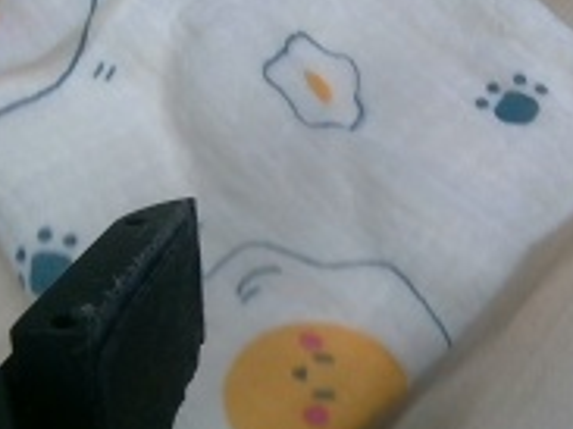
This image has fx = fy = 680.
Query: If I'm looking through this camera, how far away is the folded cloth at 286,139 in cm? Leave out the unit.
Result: 16.5
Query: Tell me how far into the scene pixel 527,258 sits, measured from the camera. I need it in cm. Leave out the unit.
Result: 15.2
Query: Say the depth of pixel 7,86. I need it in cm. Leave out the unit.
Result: 17.0
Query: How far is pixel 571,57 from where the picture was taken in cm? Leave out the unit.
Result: 17.0
